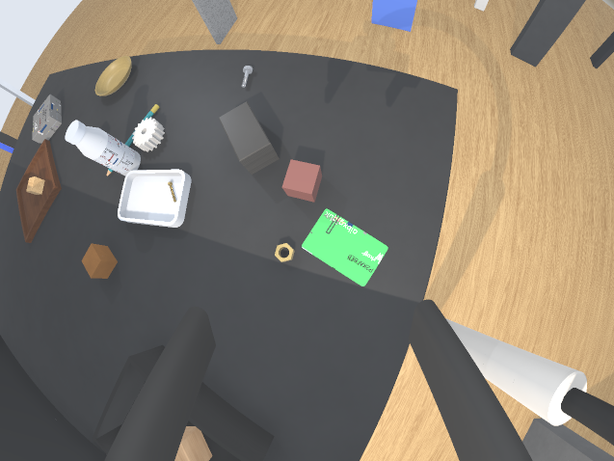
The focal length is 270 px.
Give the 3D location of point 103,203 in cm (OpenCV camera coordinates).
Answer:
(-33.7, -4.6, 36.7)

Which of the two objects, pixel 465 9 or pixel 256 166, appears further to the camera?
pixel 465 9

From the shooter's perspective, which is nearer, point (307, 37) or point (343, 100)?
point (343, 100)

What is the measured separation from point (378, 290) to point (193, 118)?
0.352m

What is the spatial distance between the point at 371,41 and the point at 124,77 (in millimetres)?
1407

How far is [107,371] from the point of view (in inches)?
12.70

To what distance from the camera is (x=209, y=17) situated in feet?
3.970

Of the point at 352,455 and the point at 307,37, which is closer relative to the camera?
the point at 352,455

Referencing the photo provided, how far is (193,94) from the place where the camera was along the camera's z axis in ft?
1.229

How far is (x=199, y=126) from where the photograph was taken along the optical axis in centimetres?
36.2

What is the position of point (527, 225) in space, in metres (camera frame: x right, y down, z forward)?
(1.080, -0.026, 1.041)

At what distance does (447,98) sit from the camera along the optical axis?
0.323 metres

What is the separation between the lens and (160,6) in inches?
65.24

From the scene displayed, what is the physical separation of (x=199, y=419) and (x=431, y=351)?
0.951ft

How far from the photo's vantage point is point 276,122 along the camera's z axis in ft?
1.135

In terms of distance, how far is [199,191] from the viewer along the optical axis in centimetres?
34.4

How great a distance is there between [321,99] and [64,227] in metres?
0.509

